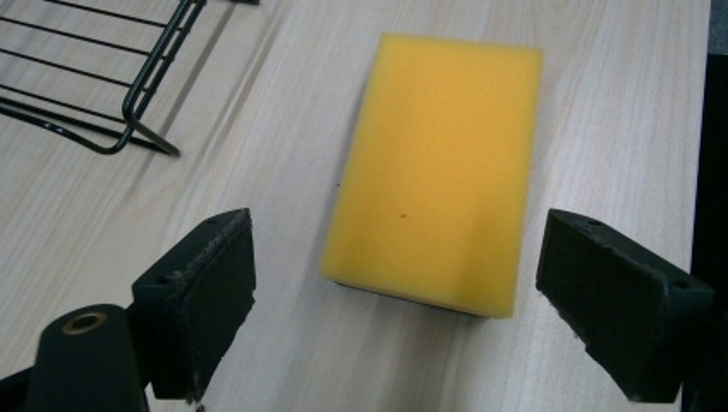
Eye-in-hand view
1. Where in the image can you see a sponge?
<438, 172>
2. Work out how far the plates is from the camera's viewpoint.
I'd need a view that shows the plates, and this one doesn't.
